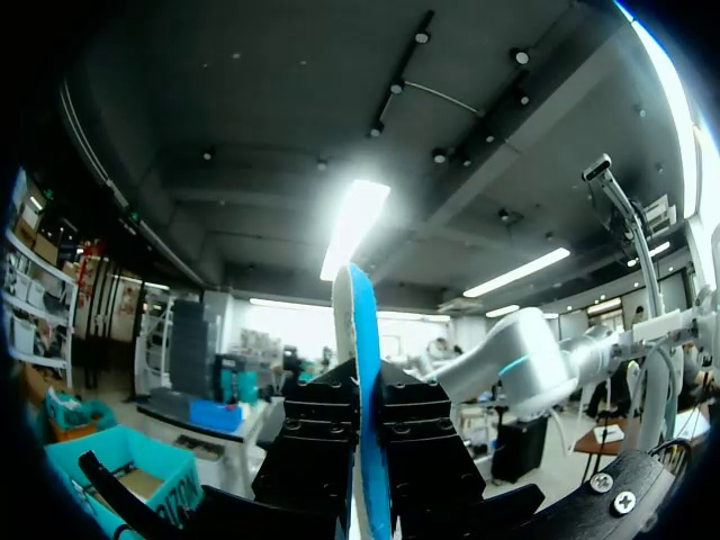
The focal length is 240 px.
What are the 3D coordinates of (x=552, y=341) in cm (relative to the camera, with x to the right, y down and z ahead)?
(31.5, 10.9, 30.1)

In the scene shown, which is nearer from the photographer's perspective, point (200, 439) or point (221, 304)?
point (200, 439)

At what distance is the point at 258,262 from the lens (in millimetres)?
5534

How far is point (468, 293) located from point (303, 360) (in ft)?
13.218

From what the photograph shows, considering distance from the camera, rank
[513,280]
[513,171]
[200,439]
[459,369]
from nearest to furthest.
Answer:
1. [459,369]
2. [200,439]
3. [513,171]
4. [513,280]

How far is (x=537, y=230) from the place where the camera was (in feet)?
10.840

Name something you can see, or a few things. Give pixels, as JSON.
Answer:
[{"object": "insole", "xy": [362, 326]}]

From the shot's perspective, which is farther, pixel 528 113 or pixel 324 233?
pixel 324 233

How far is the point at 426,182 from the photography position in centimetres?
267.8

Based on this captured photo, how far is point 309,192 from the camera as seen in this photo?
2.807m

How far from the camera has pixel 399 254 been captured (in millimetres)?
3943

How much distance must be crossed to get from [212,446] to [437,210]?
3209 millimetres

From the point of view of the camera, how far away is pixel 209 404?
3.415ft

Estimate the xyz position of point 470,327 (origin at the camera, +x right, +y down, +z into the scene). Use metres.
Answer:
(2.817, 1.380, 5.939)

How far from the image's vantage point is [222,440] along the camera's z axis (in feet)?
2.872

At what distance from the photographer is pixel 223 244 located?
14.989 ft

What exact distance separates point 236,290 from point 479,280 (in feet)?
20.230

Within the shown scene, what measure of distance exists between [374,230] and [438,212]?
1.303 meters
